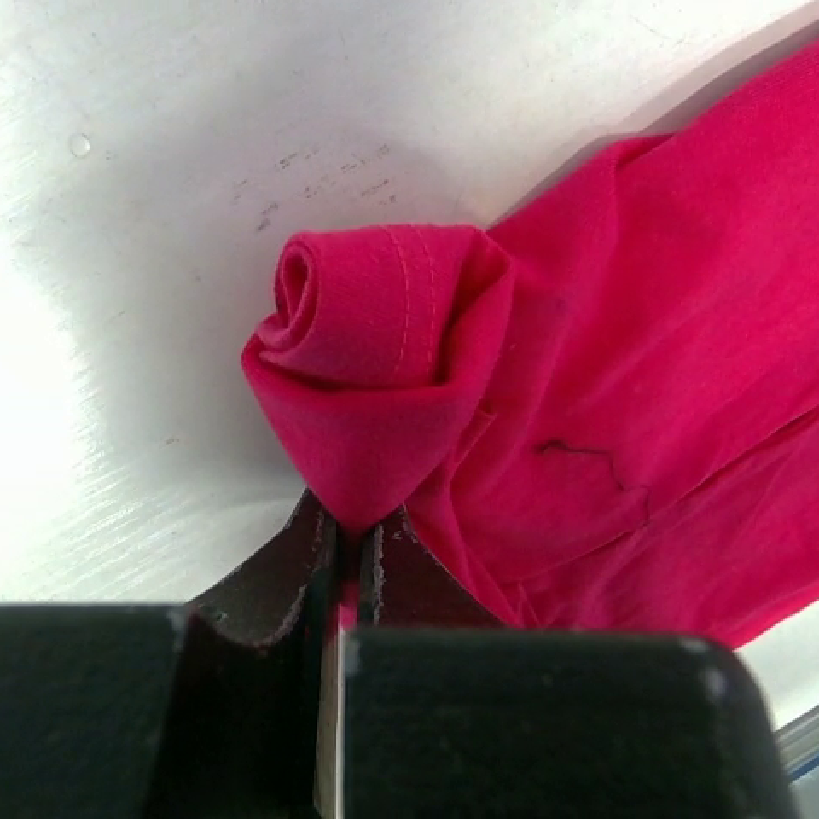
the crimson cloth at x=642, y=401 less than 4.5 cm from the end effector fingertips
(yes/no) no
